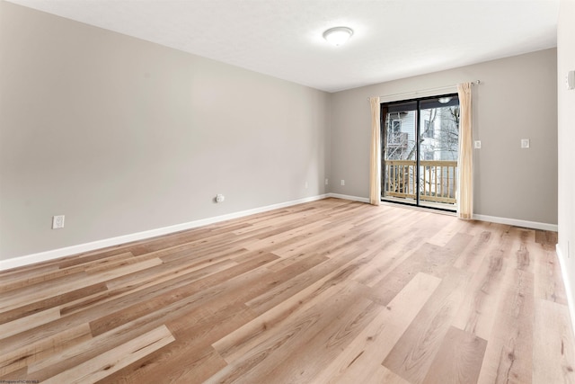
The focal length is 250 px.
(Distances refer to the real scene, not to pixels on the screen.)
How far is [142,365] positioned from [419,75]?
541 cm

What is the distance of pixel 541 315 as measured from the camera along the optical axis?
1.64 metres

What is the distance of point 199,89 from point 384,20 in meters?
2.51

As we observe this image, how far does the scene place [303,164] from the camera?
17.9 ft

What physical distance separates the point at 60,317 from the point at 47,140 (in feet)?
6.04

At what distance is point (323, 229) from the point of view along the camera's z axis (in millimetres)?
3545

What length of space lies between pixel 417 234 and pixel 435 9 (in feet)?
8.27

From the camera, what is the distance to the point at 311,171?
18.6 ft

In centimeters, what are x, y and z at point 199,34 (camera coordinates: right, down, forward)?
(-104, -187, 300)

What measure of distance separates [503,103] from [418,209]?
2.08 metres

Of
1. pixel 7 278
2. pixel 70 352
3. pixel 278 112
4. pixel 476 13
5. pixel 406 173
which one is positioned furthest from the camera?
pixel 406 173

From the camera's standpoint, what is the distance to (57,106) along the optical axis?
8.43 feet

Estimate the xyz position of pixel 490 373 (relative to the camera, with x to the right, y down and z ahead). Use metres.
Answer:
(0.96, 0.86, 1.19)

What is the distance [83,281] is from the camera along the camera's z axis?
7.02ft

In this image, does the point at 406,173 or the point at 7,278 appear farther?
the point at 406,173

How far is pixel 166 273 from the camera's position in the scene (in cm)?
226

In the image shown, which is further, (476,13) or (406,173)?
(406,173)

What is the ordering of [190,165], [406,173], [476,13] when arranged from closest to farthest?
[476,13] < [190,165] < [406,173]

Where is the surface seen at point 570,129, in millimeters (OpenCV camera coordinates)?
(2006, -445, 1787)

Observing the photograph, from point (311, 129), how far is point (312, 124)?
12cm

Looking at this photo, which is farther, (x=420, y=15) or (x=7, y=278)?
(x=420, y=15)

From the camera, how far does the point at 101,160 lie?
2.85 metres

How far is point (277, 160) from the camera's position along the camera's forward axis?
16.0 feet
